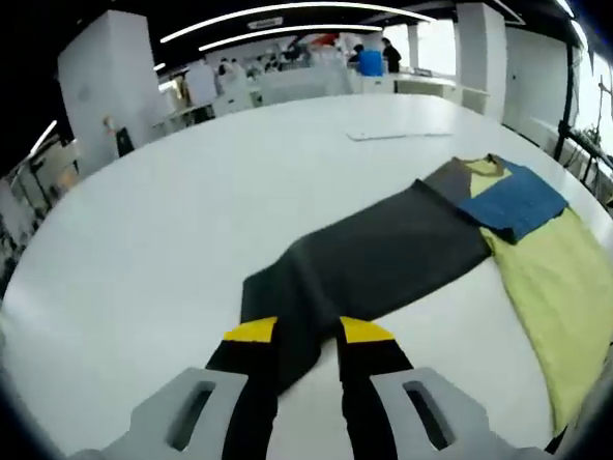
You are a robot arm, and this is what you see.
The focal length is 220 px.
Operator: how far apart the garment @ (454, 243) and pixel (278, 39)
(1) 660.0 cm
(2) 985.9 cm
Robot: 1
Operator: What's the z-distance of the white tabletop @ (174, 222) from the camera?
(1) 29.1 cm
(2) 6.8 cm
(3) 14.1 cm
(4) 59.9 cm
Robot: 1
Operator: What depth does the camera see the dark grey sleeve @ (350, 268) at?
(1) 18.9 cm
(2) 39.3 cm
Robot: 1
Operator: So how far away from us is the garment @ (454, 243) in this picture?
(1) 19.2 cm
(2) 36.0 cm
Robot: 1
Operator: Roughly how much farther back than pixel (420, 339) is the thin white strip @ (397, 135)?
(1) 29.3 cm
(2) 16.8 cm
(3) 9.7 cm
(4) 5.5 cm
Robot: 1
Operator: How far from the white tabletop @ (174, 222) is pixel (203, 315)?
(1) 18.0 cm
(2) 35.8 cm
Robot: 1
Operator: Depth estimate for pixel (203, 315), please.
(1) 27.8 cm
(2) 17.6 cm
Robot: 2
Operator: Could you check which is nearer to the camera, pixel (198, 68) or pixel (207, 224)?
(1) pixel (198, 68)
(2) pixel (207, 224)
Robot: 2
